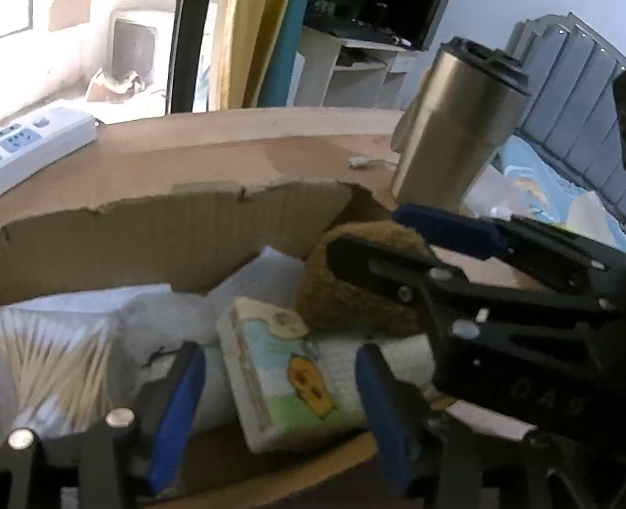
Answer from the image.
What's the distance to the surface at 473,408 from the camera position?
around 20.0 centimeters
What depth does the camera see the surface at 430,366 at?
around 13.9 centimeters
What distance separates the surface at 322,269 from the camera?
around 17.7 centimeters
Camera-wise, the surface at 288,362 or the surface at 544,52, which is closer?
the surface at 288,362
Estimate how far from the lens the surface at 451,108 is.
around 24.8 centimeters
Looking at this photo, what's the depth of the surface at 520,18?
around 136.0 centimeters
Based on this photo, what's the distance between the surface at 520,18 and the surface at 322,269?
around 211.0 centimeters
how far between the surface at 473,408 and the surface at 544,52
around 206.0 centimeters
